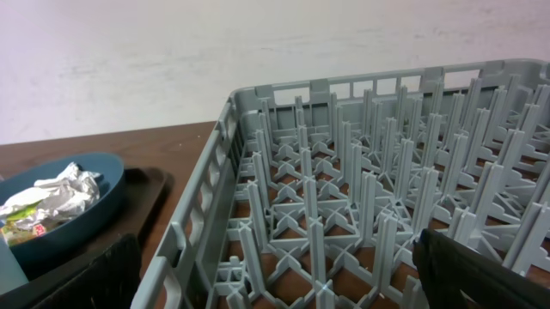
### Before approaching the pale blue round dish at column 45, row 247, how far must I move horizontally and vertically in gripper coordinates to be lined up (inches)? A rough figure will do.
Left 10 inches, down 6 inches

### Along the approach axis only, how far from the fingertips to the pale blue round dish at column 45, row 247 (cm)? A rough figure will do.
16 centimeters

